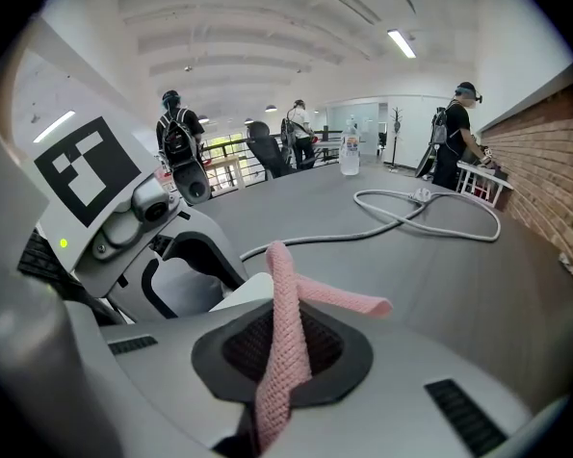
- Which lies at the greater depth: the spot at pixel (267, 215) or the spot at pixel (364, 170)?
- The spot at pixel (364, 170)
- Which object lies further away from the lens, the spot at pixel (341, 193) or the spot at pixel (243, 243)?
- The spot at pixel (341, 193)
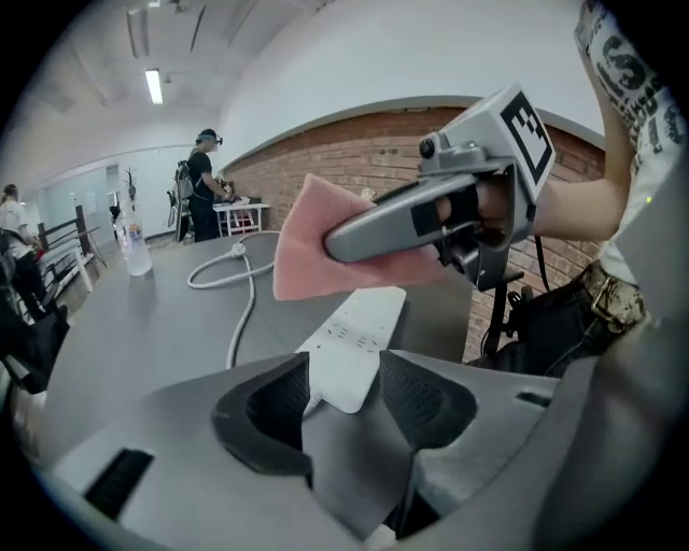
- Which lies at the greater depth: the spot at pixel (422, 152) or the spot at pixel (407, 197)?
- The spot at pixel (422, 152)
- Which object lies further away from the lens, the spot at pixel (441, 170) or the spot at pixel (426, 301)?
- The spot at pixel (426, 301)
